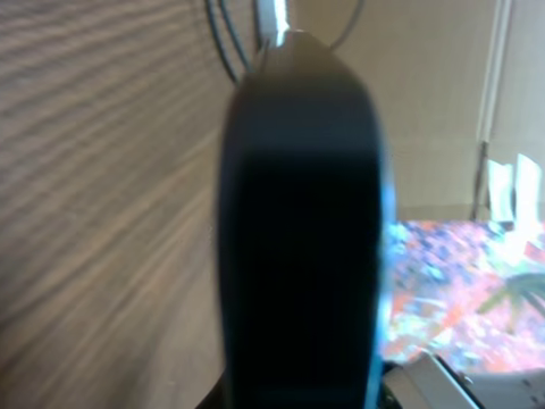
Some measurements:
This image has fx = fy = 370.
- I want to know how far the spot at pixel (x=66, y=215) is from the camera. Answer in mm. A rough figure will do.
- Approximately 146 millimetres
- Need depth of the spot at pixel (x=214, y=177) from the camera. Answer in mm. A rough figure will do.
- Approximately 299 millimetres
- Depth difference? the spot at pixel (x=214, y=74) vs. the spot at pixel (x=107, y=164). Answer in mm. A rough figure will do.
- Approximately 132 millimetres
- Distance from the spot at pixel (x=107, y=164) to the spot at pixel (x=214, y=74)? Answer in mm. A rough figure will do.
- Approximately 161 millimetres
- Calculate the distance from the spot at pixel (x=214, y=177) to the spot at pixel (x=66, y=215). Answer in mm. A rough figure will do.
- Approximately 158 millimetres
